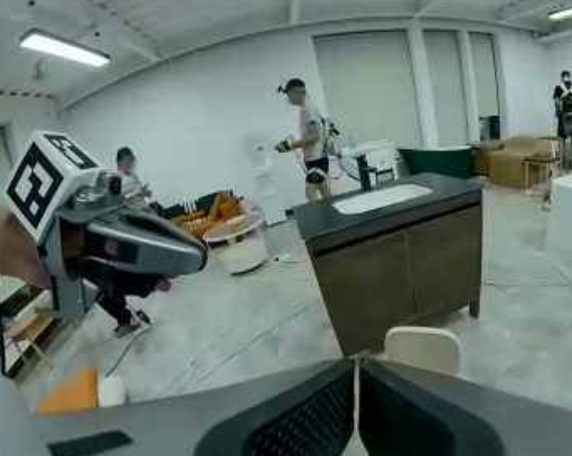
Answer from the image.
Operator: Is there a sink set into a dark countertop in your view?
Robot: Yes, there is.
Operator: Give me the depth of pixel <396, 123>. In feet, please. Answer in JSON.
Robot: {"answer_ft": 12.2}
Operator: How far does the camera sit from the point at <423, 351>, in feet? Answer in JSON.
Robot: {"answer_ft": 1.6}
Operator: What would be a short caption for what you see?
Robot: People working in a bright room with a sink cabinet
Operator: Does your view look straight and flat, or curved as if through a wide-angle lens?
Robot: Curved, like a wide-angle lens
